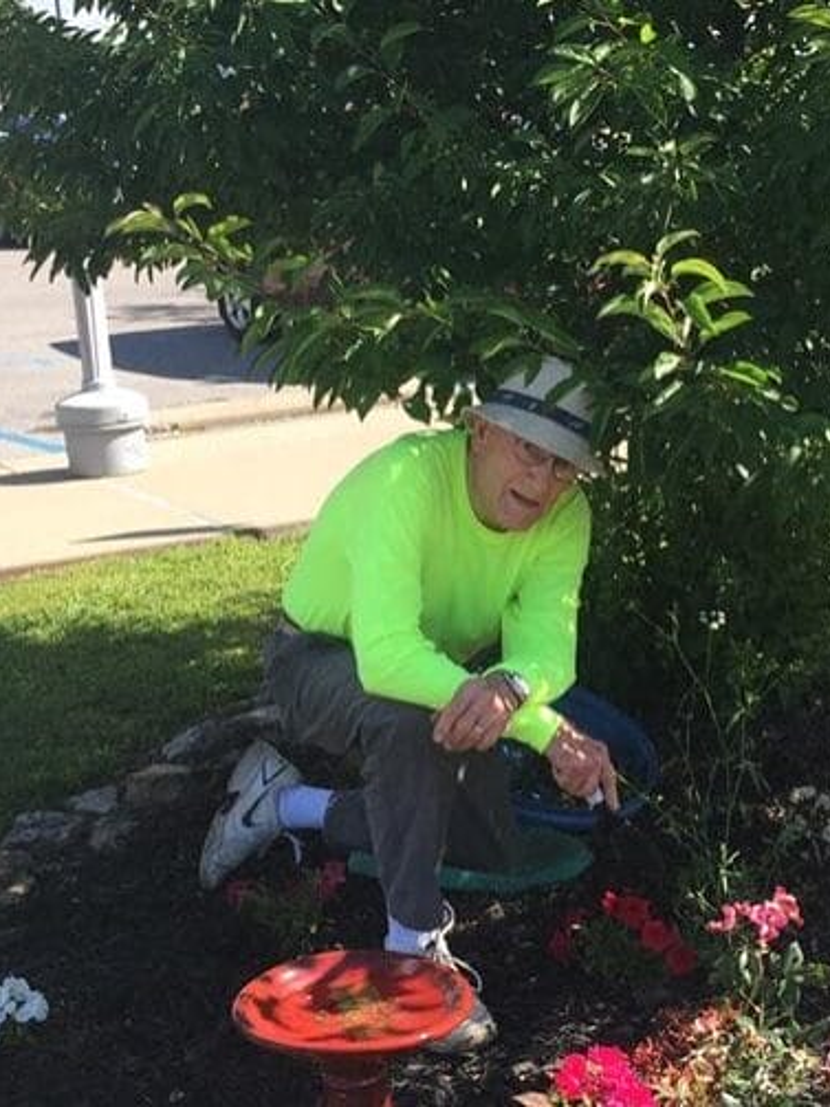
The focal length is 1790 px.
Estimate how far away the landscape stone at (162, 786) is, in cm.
451.2
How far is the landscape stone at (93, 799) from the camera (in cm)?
452.7
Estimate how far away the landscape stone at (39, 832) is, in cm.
435.0
